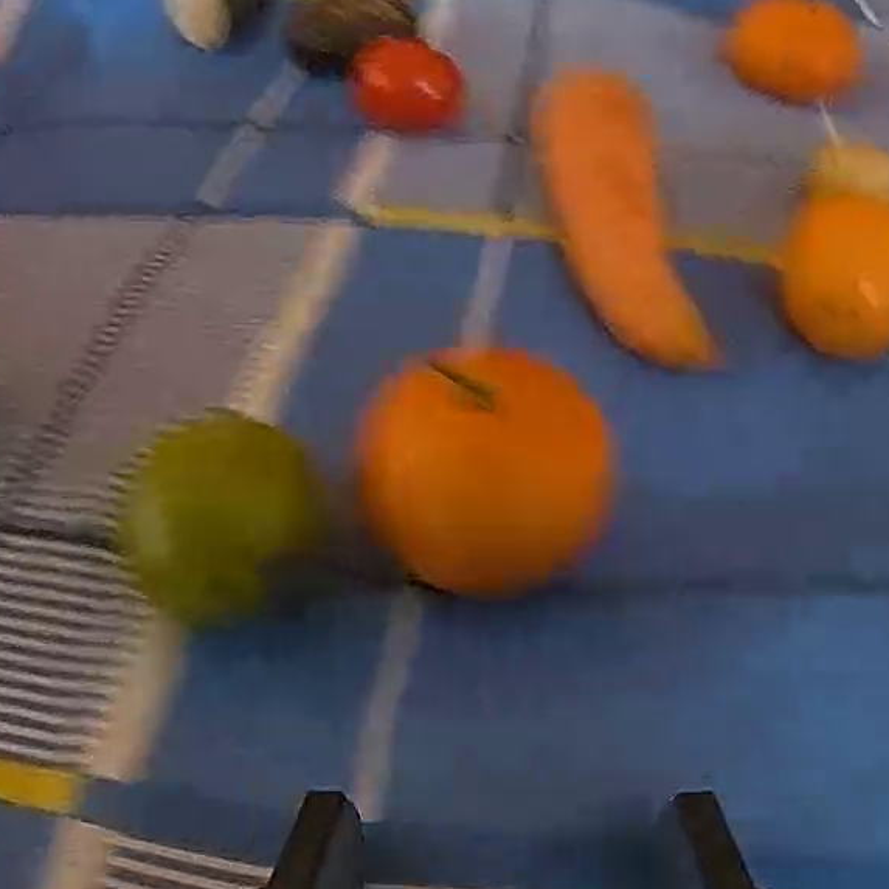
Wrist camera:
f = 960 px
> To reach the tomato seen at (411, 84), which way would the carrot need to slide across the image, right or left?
Left.
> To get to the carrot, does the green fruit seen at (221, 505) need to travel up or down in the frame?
Up.
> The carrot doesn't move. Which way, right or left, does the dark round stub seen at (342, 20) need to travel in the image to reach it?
Right.
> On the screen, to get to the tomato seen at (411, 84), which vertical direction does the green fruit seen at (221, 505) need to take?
Up.
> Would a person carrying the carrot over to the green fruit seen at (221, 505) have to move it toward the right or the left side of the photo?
Left.
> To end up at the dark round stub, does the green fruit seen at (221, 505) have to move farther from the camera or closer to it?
Farther.
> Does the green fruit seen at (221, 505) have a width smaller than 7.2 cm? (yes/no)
Yes.
